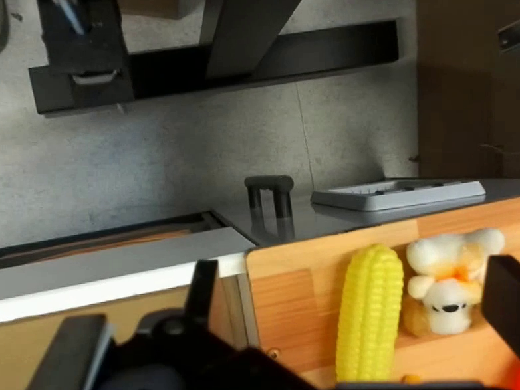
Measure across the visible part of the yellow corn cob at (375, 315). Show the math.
Real size ≈ 3.1 cm
Opposite edges: (340, 311), (398, 318)
Apparent size = √((398 - 340)² + (318 - 311)²) = 58 px
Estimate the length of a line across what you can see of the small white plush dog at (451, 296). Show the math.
Real size ≈ 5.6 cm
Opposite edges: (449, 333), (457, 234)
Apparent size = √((457 - 449)² + (333 - 234)²) = 99 px
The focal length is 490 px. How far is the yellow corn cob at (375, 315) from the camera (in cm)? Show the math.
Distance from the camera = focal length × real size / apparent size = 490 × 3.1 / 58 = 26.2 cm
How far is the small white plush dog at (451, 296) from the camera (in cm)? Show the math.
Distance from the camera = focal length × real size / apparent size = 490 × 5.6 / 99 = 27.7 cm
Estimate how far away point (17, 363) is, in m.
0.334
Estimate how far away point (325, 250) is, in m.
0.287
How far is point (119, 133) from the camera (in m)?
0.840
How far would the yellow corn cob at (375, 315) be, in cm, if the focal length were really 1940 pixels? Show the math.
Distance from the camera = focal length × real size / apparent size = 1940 × 3.1 / 58 = 103.7 cm
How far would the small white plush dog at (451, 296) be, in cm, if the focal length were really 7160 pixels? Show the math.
Distance from the camera = focal length × real size / apparent size = 7160 × 5.6 / 99 = 405.0 cm
